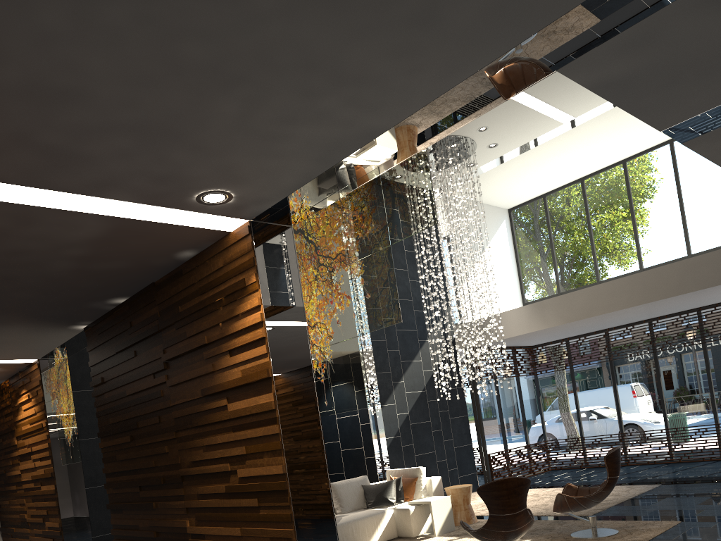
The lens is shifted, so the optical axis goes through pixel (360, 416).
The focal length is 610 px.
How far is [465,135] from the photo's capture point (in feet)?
32.0

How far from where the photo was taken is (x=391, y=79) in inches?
91.3

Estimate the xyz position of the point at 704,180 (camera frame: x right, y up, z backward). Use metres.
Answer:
(6.12, 4.19, -10.80)

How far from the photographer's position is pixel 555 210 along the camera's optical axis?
12.9 meters

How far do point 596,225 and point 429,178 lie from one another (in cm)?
952

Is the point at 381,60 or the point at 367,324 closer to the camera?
the point at 381,60

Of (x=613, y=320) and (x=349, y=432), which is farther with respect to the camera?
(x=613, y=320)

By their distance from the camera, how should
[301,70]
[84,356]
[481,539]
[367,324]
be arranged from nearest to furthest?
[301,70] < [367,324] < [481,539] < [84,356]

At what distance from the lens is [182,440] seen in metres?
4.40

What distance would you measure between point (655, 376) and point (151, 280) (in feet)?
33.7

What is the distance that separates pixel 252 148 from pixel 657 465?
11096 millimetres

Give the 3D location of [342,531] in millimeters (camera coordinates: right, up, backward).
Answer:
(-217, -1392, -7350)

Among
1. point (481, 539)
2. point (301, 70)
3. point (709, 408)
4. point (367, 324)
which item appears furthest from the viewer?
point (709, 408)

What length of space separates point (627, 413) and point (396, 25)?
11504mm

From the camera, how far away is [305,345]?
3.71 m

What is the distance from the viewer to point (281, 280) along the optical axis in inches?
144

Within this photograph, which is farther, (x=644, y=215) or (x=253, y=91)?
(x=644, y=215)

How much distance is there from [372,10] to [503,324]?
9.84m

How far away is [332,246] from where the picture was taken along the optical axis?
4.86 meters

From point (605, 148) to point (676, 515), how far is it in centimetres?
738

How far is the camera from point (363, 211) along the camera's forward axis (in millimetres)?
4575

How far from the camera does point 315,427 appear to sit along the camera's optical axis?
12.1ft

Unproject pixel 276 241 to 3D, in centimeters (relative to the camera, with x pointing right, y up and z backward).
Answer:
(-51, 105, -365)
